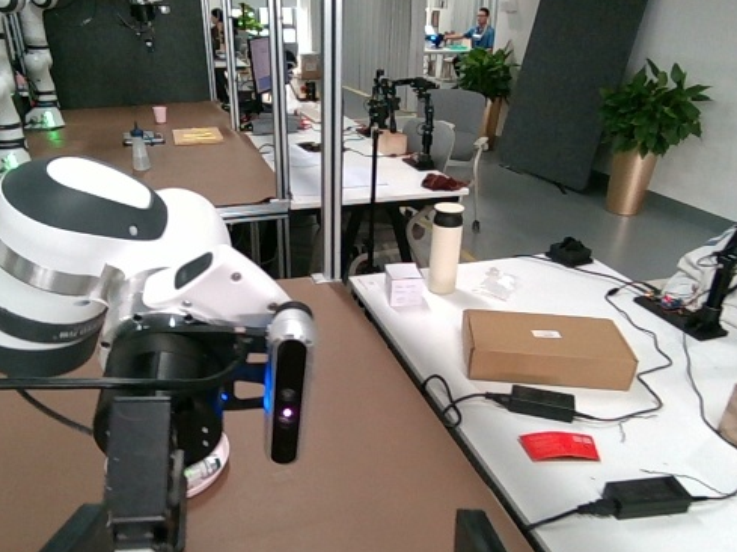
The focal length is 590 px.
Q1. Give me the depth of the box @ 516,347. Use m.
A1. 1.079 meters

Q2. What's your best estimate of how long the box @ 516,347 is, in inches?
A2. 12.1 inches

